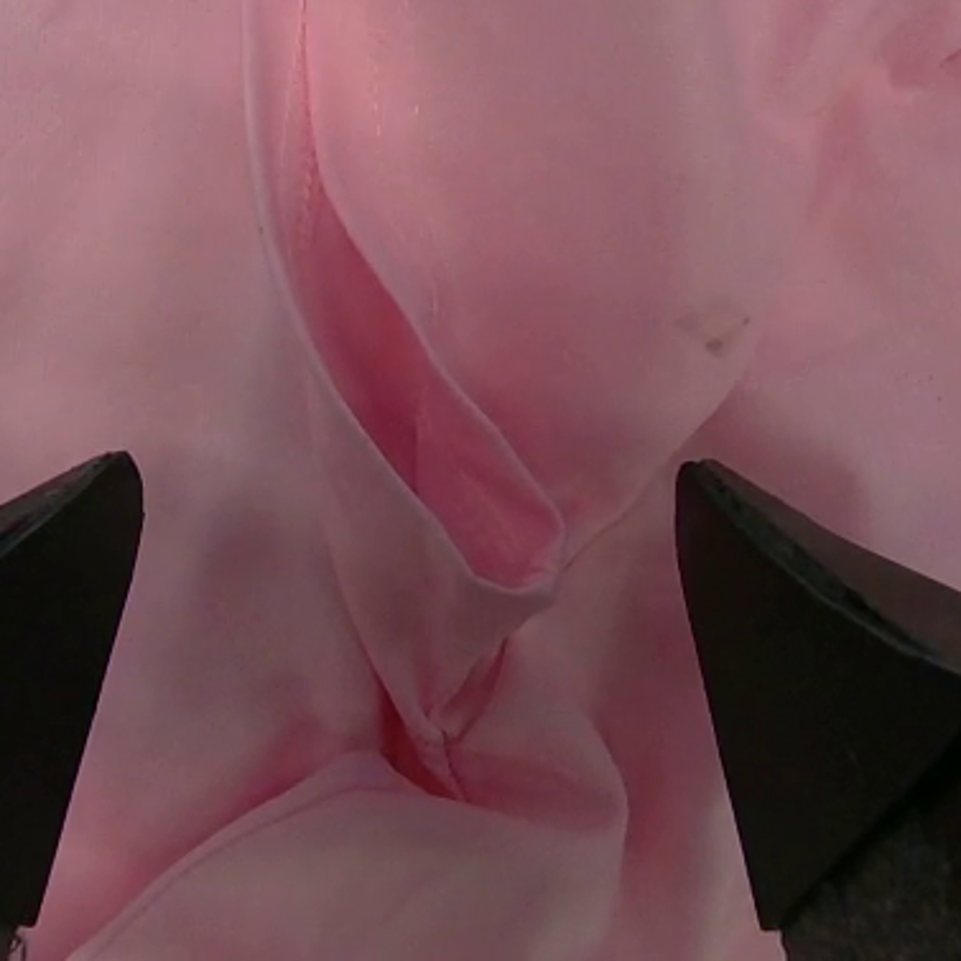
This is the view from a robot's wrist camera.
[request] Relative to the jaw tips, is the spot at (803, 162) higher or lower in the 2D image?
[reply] In the 2D image, the spot at (803, 162) appears higher than the jaw tips.
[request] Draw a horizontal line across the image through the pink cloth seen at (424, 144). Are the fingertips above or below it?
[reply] The fingertips appear below the pink cloth seen at (424, 144) in the image.
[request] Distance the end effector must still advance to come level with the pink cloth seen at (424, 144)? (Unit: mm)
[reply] 52 mm along the approach axis.
